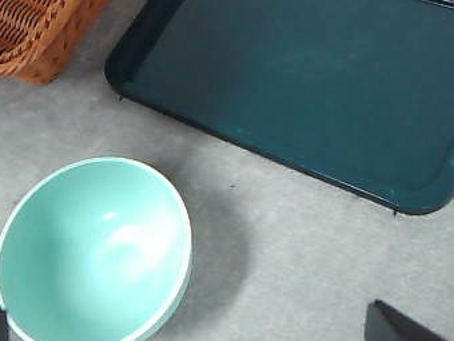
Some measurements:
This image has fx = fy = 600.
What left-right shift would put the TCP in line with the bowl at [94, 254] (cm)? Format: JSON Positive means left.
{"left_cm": 6}

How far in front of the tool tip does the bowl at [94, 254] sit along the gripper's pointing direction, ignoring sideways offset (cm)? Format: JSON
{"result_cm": 25}

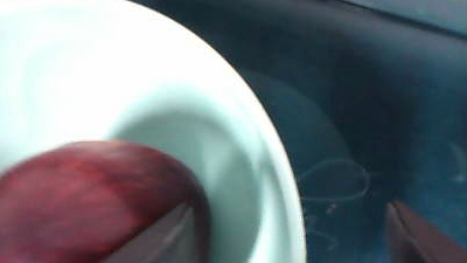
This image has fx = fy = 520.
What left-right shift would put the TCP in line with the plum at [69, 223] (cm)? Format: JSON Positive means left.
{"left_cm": 5}

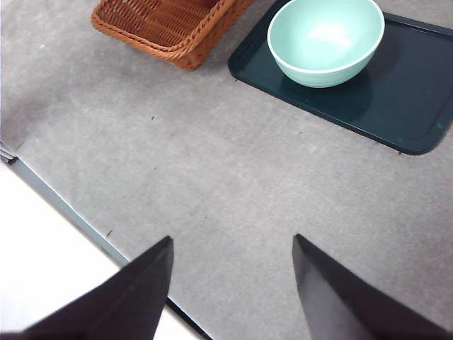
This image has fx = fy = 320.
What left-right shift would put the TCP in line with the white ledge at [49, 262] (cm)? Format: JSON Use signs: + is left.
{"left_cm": 21}

